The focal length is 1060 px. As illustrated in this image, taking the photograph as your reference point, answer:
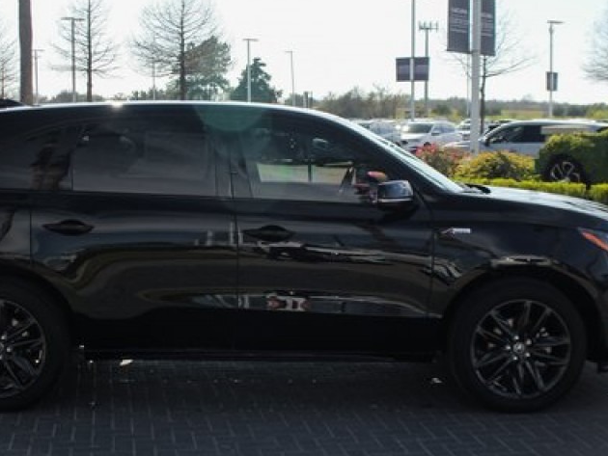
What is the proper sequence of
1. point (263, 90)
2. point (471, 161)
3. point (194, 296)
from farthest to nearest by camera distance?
point (263, 90) > point (471, 161) > point (194, 296)

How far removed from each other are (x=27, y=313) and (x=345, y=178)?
201 cm

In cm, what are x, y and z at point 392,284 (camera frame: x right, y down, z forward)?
(51, 33, 613)

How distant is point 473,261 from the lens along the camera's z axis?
6.14 metres

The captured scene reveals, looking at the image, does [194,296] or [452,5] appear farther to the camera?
[452,5]

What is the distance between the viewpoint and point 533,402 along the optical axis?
6.24m

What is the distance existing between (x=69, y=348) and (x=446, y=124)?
3903cm

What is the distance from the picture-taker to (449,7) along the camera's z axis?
74.0ft

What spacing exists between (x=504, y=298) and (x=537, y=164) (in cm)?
1282

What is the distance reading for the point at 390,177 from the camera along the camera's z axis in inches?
246

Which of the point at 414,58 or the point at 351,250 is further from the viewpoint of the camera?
the point at 414,58

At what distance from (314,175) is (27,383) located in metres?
2.06

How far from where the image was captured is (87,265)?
238 inches

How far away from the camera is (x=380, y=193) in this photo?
19.9 ft

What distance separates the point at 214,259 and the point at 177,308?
0.36 metres

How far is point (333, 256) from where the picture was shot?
6092 millimetres

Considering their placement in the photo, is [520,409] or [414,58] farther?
[414,58]

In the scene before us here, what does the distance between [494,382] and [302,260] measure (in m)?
1.34

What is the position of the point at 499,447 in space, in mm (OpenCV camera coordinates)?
(1040, 1172, 5624)

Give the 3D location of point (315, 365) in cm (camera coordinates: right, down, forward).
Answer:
(8, 98, 745)

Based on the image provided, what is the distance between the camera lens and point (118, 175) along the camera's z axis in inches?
244

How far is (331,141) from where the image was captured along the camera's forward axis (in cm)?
625

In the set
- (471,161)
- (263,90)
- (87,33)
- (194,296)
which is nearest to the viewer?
(194,296)
